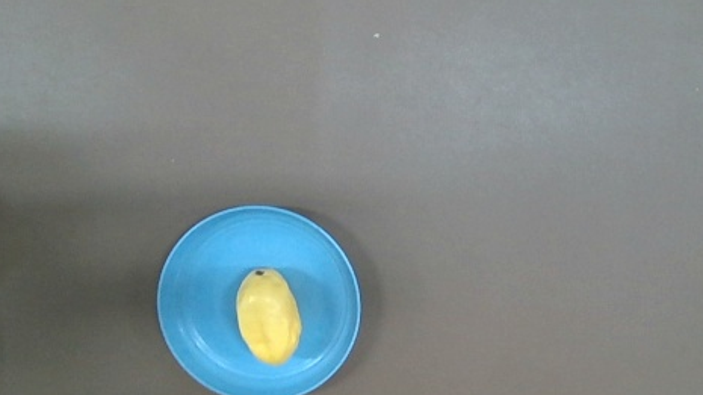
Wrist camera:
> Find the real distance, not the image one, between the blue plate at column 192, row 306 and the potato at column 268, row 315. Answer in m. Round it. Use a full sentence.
As the crow flies, the blue plate to the potato is 0.10 m.
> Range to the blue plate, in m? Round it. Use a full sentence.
The estimated depth of the blue plate from the camera is 0.58 m.
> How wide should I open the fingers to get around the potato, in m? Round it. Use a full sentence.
Edge to edge, the potato spans 0.06 m.
